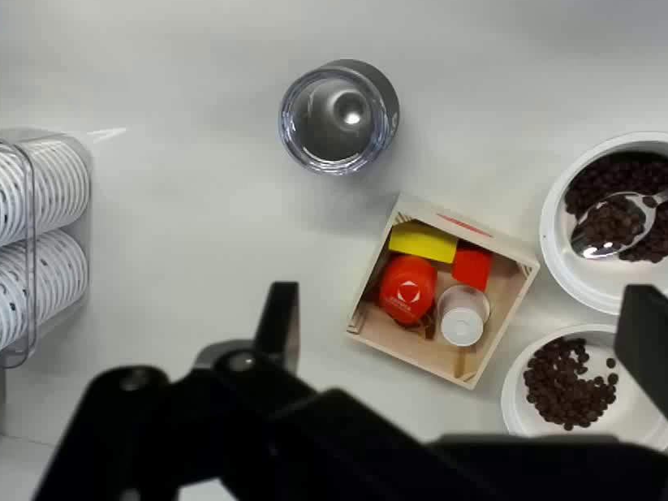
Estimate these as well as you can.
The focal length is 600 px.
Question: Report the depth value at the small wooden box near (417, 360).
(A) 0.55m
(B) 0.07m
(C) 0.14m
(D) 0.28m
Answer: (A) 0.55m

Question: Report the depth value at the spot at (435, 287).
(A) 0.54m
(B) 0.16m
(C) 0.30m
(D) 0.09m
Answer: (A) 0.54m

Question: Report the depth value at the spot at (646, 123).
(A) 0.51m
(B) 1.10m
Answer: (A) 0.51m

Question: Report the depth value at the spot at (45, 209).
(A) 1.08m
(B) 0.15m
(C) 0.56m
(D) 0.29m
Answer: (C) 0.56m

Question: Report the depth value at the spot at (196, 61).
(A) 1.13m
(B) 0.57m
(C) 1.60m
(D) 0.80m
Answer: (B) 0.57m

